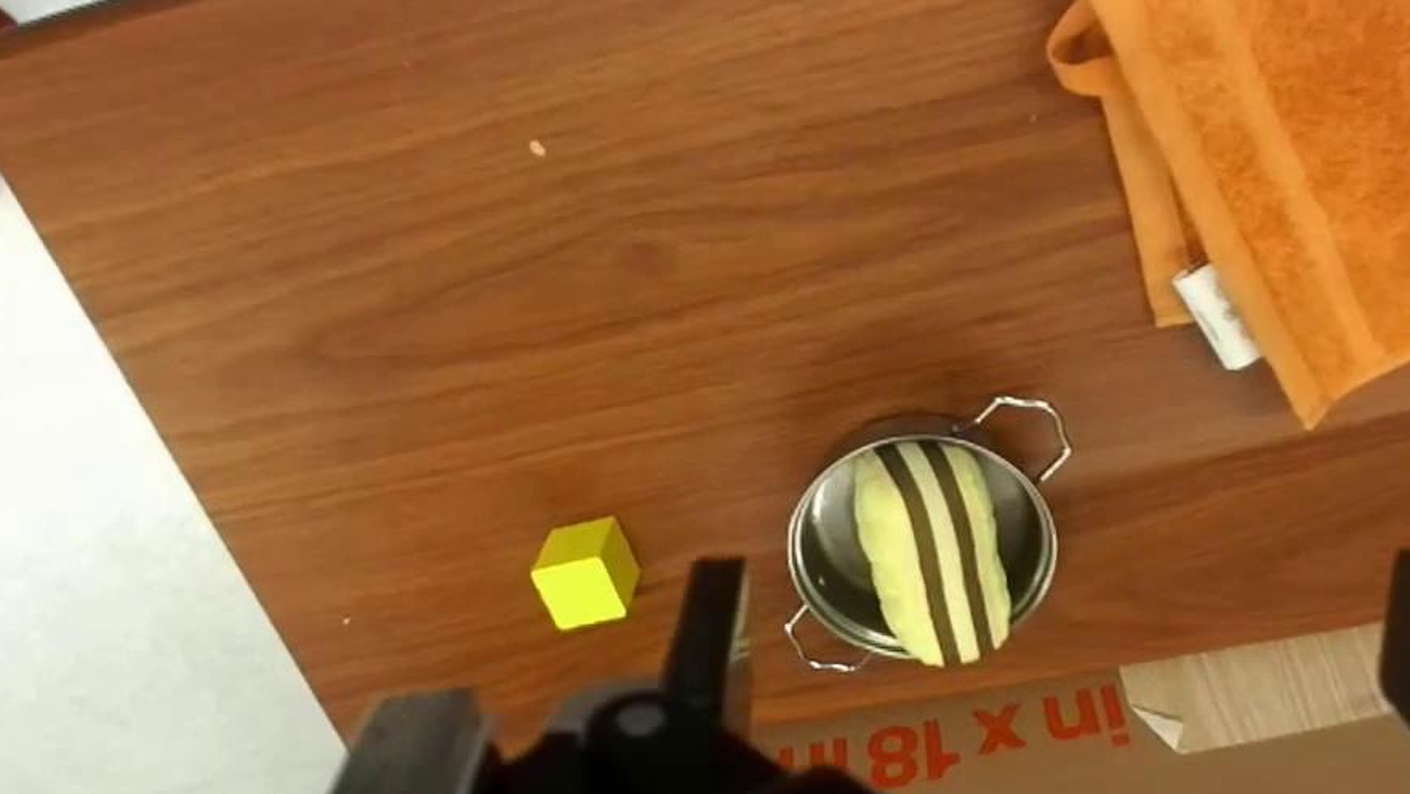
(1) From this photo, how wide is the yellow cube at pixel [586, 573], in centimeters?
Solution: I'd estimate 4.1 cm.
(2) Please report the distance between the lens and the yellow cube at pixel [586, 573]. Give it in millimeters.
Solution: Somewhere near 453 mm.
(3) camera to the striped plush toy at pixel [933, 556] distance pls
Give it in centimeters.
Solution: Somewhere near 40.7 cm.
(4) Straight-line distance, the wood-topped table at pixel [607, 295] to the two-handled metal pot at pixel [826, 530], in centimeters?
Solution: It's about 12.3 cm.
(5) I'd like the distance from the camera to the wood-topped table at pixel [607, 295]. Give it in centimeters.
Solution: 42.5 cm or so.
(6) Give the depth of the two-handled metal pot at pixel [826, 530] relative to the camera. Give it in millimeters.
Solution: The camera is 463 mm from the two-handled metal pot at pixel [826, 530].
